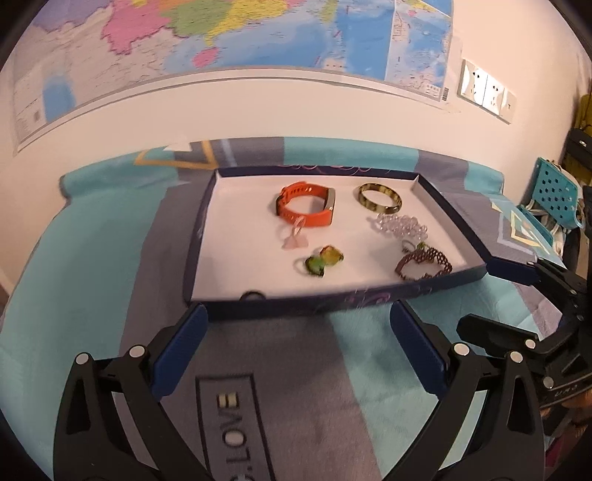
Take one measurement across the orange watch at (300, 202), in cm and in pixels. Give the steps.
Physical size ≈ 6.1 cm
Endpoints: (277, 198), (333, 210)
Apparent size = √((333 - 277)² + (210 - 198)²) = 57 px
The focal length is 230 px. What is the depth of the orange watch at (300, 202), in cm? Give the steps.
Depth = focal length · physical size / apparent size = 230 · 6.1 / 57 = 24.6 cm
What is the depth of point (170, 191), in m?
0.27
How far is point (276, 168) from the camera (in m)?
0.27
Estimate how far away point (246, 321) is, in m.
0.16
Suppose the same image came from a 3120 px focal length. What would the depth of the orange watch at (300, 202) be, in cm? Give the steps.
Depth = focal length · physical size / apparent size = 3120 · 6.1 / 57 = 333.9 cm
